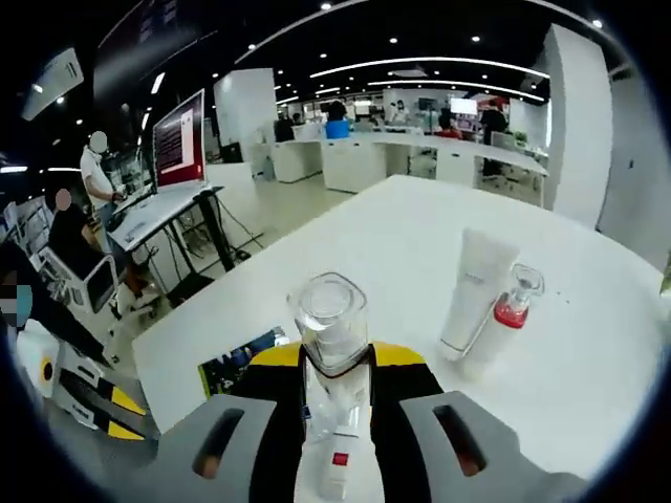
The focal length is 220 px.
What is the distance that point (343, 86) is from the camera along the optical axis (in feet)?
15.705

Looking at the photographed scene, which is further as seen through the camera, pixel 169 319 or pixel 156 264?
pixel 156 264

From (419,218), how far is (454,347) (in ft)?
1.454

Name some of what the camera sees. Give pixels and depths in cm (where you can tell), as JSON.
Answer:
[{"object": "clear-capped pump bottle", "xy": [506, 314]}, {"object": "matt white tube", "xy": [471, 288], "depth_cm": 19.0}]

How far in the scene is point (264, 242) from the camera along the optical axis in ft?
6.831

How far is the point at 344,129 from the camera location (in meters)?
2.737

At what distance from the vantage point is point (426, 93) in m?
4.237

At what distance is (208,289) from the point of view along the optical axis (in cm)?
41.8

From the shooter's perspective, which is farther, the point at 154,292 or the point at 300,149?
the point at 300,149

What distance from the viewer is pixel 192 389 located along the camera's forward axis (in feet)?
0.750

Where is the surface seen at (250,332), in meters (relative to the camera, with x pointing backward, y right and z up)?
(-0.327, -0.144, -0.140)

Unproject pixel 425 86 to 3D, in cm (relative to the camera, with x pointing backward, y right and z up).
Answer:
(-413.7, 218.7, 402.9)

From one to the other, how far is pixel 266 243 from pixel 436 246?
5.968ft

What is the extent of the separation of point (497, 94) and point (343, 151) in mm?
4545

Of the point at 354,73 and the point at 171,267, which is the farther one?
the point at 354,73

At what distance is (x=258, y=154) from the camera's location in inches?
159.81

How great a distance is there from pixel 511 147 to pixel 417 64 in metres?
3.147

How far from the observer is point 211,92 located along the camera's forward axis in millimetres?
3577
